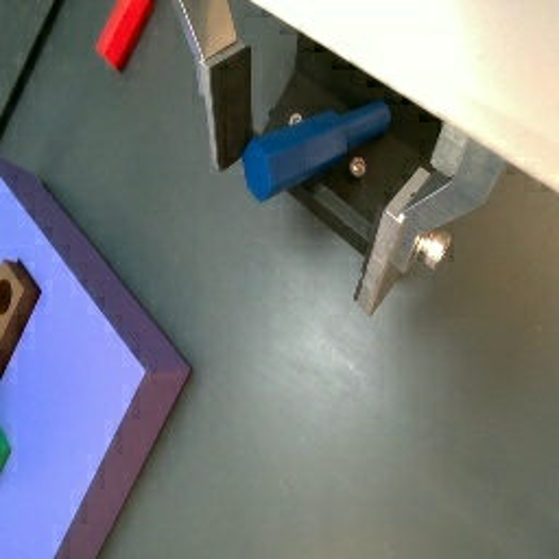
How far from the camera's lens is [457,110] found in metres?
0.067

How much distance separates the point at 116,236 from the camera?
0.961 ft

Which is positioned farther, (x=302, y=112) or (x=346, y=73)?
(x=302, y=112)

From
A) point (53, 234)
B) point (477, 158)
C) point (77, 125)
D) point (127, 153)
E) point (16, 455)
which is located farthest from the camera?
point (77, 125)

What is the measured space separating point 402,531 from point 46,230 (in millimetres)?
287

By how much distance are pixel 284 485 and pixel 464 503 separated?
10.4 centimetres

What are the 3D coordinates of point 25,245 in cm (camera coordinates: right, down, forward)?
(-18.4, -2.0, 25.1)

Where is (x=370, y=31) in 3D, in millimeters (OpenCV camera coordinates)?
(21, -41, 74)

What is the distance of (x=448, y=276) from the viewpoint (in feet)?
0.668

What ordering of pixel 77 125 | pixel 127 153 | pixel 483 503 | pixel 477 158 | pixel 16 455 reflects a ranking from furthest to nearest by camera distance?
1. pixel 77 125
2. pixel 127 153
3. pixel 16 455
4. pixel 483 503
5. pixel 477 158

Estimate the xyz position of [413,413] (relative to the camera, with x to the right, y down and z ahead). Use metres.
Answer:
(0.083, 0.059, 0.201)

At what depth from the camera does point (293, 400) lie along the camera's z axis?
22.6cm

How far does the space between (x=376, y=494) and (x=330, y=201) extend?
13.3 cm

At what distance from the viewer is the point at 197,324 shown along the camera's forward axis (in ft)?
0.842

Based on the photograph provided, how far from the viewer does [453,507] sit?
0.620ft

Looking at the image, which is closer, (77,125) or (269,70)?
(269,70)

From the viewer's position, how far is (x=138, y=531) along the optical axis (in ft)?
0.830

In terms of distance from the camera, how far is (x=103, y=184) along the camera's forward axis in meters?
0.305

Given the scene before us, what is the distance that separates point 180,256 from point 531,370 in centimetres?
23.6

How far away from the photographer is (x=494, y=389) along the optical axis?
189 millimetres

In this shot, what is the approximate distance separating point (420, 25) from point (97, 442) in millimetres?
228

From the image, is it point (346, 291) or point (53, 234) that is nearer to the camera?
point (346, 291)

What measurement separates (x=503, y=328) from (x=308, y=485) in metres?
0.135
